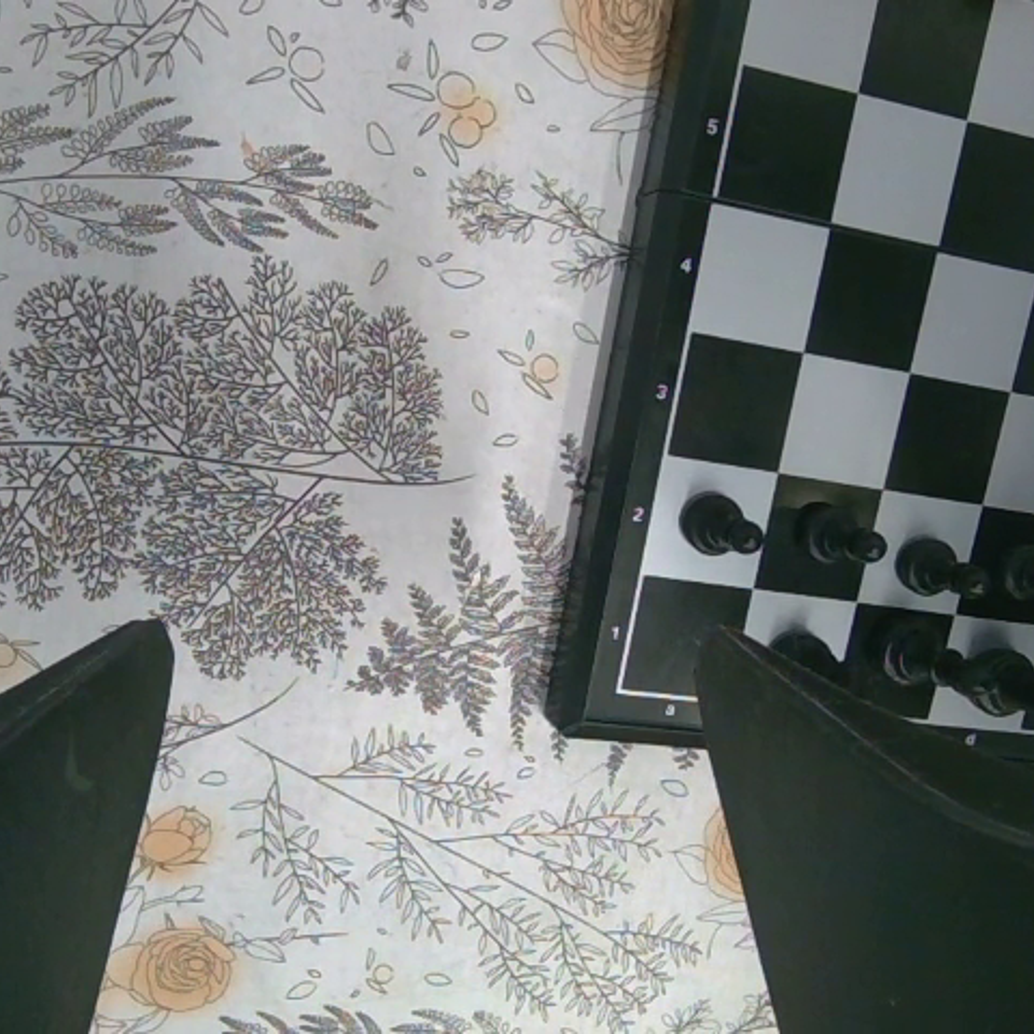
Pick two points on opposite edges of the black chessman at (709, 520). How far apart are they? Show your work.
Physical size ≈ 1.9 cm
Edge pixels: (689, 499), (742, 553)
Size in pixels = sqrt((742 - 689)^2 + (553 - 499)^2) = 76 px
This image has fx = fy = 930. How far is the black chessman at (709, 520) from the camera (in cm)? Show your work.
Distance from the camera = focal length * physical size / size in pixels = 930 * 1.9 / 76 = 23.2 cm
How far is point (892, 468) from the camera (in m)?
0.248
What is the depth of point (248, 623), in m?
0.242
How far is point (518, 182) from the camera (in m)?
0.234
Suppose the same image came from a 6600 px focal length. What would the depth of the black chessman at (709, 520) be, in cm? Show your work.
Distance from the camera = focal length * physical size / size in pixels = 6600 * 1.9 / 76 = 165.0 cm
